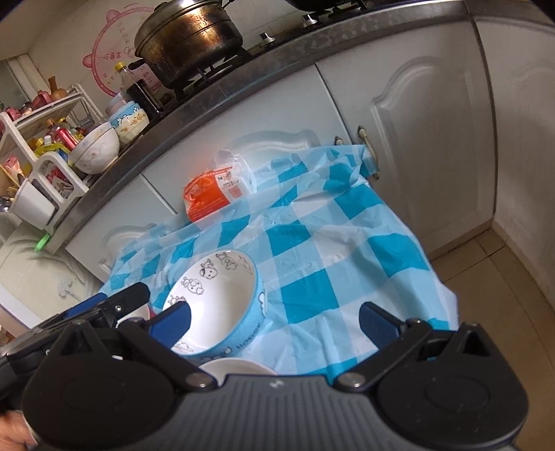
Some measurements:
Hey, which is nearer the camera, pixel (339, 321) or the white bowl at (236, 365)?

the white bowl at (236, 365)

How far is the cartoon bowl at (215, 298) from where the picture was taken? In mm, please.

292 mm

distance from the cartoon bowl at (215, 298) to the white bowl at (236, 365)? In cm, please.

12.9 cm

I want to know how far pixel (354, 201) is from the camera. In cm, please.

32.0 cm

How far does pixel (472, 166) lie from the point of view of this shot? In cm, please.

52.7 cm

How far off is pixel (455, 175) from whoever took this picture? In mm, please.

546 mm

